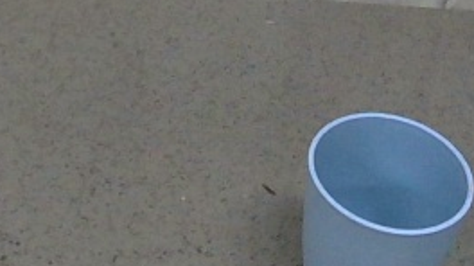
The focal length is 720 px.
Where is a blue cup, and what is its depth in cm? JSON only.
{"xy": [388, 180], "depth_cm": 39.5}
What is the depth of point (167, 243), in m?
0.428
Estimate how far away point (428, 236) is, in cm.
31.4
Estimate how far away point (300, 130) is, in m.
0.520
